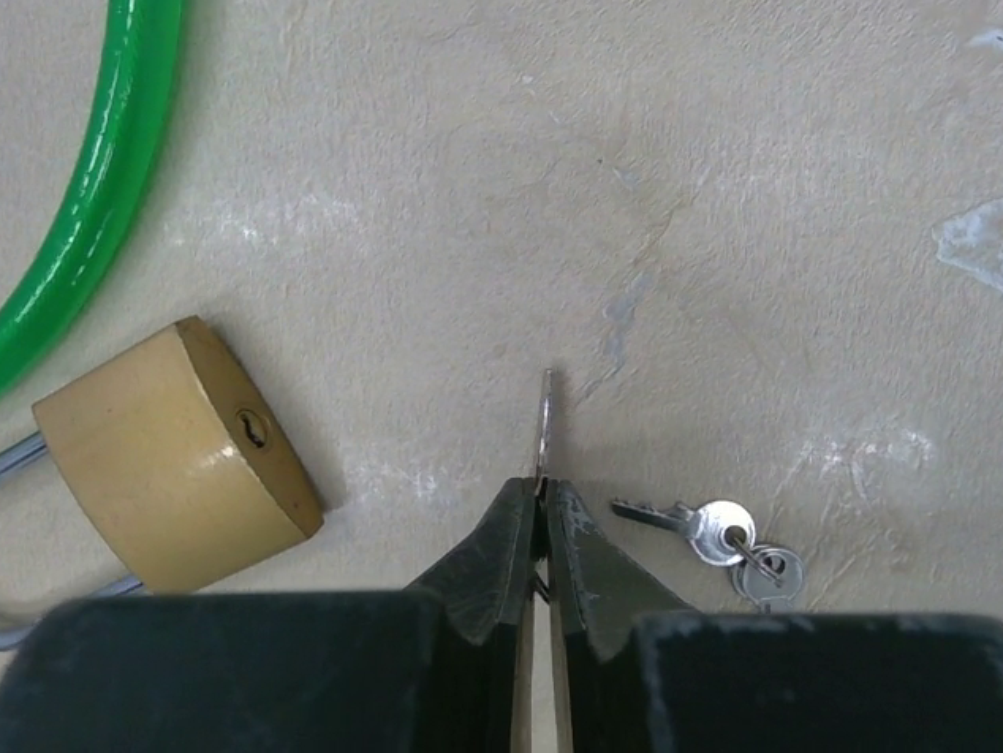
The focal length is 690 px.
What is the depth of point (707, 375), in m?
0.150
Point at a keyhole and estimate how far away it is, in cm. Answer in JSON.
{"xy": [252, 421], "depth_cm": 15.6}
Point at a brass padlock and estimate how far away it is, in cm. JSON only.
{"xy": [160, 435], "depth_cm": 14.9}
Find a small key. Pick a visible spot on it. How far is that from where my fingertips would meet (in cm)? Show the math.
Where the fingertips would meet: pixel (543, 504), depth ≈ 14.8 cm
Small key: pixel (764, 590), depth ≈ 15.9 cm
Ahead = object depth − fingertip depth = 15.9 − 14.8 = 1.1 cm
Right of the fingertips ≈ 5.1 cm
Down from the fingertips ≈ 2.2 cm
Total distance = √(ahead² + right² + down²) = √(1.1² + 5.1² + 2.2²) = 5.7 cm
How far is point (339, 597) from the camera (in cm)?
3.3
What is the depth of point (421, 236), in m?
0.150
